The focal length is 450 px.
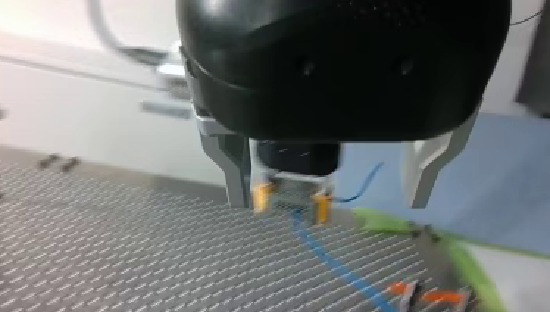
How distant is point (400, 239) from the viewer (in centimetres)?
61.7

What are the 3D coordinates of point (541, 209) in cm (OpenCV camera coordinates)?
(46.8, 9.4, 76.4)

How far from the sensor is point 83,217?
0.517 metres

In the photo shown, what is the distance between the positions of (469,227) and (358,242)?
243mm

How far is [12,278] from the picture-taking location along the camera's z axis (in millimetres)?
394

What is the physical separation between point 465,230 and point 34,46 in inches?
41.84

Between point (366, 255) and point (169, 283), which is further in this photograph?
point (366, 255)

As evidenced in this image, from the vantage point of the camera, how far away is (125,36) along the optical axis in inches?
45.11

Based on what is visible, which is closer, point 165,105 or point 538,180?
point 538,180

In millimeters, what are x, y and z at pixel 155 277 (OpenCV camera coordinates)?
(-115, 117, 432)

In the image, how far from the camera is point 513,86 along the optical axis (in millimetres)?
1241

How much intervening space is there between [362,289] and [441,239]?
229 millimetres

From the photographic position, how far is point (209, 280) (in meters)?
0.444

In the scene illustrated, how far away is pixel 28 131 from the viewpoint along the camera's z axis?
1134 millimetres

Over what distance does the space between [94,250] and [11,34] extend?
0.930 m

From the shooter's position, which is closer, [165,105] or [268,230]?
[268,230]

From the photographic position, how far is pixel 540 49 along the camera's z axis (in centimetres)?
117.9
